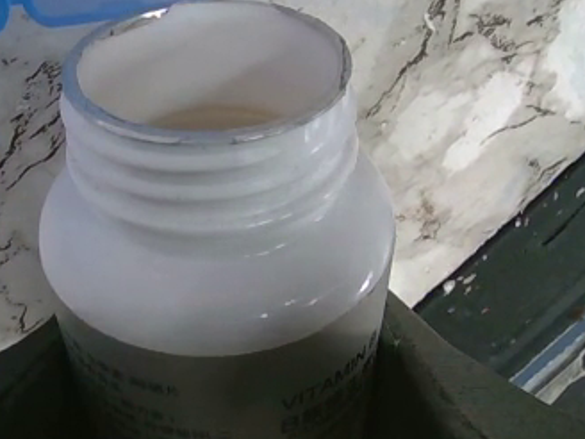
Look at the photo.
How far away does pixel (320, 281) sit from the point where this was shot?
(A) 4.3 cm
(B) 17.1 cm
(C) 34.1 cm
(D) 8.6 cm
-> (D) 8.6 cm
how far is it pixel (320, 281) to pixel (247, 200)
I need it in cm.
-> 1.5 cm.
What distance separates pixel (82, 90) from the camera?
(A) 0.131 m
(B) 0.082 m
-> (B) 0.082 m
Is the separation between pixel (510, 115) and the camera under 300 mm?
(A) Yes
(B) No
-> (A) Yes
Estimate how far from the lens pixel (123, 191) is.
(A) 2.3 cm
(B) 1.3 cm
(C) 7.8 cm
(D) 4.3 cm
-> (C) 7.8 cm
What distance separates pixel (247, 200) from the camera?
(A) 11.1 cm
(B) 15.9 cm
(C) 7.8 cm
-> (C) 7.8 cm
